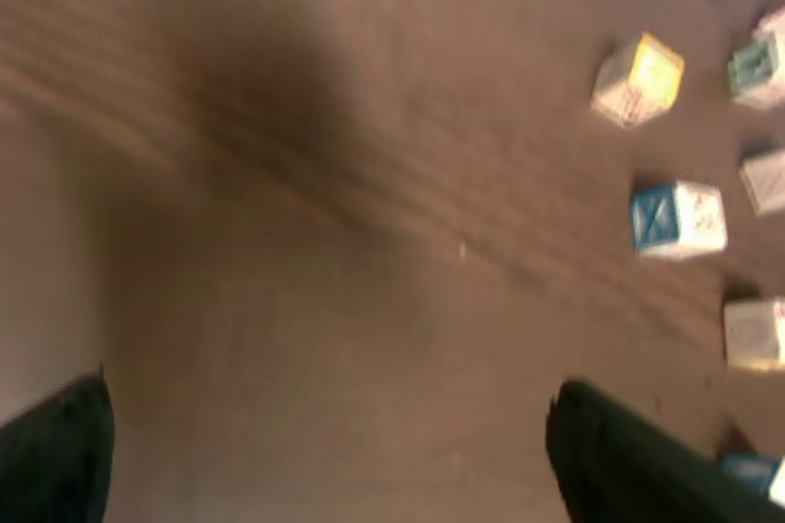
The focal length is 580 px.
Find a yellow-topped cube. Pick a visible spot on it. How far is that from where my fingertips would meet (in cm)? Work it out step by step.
Where the fingertips would meet: at (326, 407), depth ≈ 9.5 cm
Yellow-topped cube: at (639, 75), depth ≈ 30.0 cm
Forward = object depth − fingertip depth = 30.0 − 9.5 = 20.5 cm
Right of the fingertips ≈ 16.1 cm
Down from the fingertips ≈ -9.9 cm
Distance = √(forward² + right² + down²) = √(20.5² + 16.1² + (-9.9)²) = 27.9 cm
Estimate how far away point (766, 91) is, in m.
0.355
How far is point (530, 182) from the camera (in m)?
0.294
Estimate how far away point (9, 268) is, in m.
0.206
